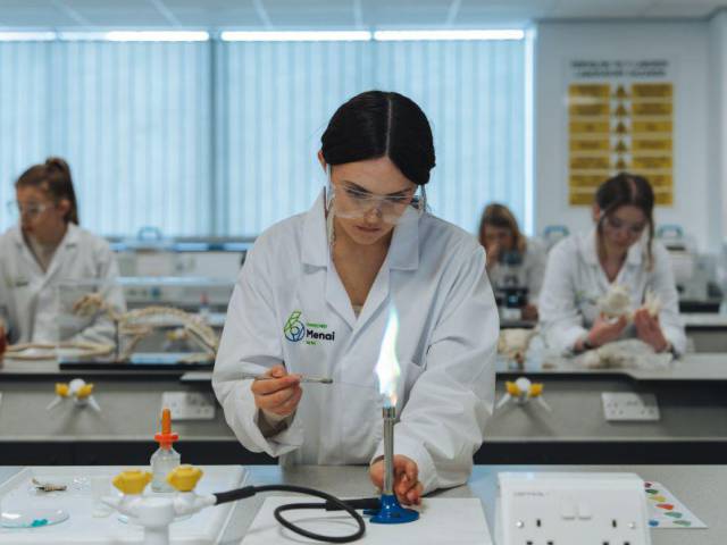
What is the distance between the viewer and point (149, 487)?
1.28m

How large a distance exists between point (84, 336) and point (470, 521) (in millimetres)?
2202

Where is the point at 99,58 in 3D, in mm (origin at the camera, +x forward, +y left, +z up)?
(7367, 2146, 1740)

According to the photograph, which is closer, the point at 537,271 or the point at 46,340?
the point at 46,340

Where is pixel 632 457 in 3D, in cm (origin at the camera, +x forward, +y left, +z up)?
(267, -79, -54)

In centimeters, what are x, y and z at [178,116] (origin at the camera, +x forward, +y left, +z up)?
(736, 150, 127)

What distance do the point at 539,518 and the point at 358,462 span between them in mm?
716

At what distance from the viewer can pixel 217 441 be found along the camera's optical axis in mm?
2658

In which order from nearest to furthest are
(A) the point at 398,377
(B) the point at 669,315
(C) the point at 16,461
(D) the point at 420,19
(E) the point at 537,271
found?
(A) the point at 398,377 < (C) the point at 16,461 < (B) the point at 669,315 < (E) the point at 537,271 < (D) the point at 420,19

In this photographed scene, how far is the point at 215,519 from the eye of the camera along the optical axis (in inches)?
53.1

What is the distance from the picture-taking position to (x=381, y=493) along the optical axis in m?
1.46

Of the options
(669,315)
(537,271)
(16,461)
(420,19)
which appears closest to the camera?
(16,461)

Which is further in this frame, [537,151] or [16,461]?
[537,151]

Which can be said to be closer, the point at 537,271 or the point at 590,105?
the point at 537,271

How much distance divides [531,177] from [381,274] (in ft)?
18.5

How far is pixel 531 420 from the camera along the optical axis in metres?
2.77

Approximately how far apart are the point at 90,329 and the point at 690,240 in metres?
4.47

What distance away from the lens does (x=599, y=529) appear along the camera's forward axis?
1146 mm

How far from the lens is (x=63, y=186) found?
381 centimetres

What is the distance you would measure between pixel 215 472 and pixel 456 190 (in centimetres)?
575

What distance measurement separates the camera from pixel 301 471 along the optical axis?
1745 mm

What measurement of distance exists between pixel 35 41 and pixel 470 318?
6.60 meters

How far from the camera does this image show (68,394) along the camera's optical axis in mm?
2713
